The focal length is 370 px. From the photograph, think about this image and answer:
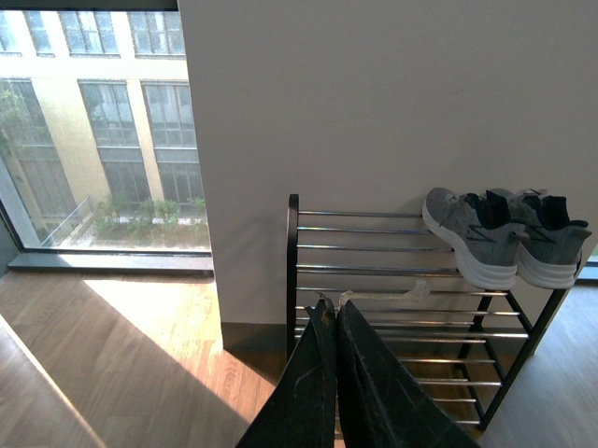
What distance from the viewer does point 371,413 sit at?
0.065m

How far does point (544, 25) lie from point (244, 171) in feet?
1.754

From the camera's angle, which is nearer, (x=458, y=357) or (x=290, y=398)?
(x=290, y=398)

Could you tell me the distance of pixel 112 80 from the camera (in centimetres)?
101.7

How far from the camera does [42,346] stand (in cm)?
105.6

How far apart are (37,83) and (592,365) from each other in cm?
169.2

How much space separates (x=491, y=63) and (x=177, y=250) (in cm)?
112.3

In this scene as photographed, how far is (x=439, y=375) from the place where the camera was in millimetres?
918

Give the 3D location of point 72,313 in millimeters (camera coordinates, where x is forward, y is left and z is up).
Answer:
(1164, 712, -264)

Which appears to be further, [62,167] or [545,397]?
[62,167]

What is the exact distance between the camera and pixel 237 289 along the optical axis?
0.882 metres

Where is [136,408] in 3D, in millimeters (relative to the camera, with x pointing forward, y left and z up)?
(898, 393, -436)

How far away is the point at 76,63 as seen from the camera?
39.16 inches

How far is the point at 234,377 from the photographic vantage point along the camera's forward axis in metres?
0.961

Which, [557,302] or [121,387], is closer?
[557,302]

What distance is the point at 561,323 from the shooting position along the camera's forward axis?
1.075m

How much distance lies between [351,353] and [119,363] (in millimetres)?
1108
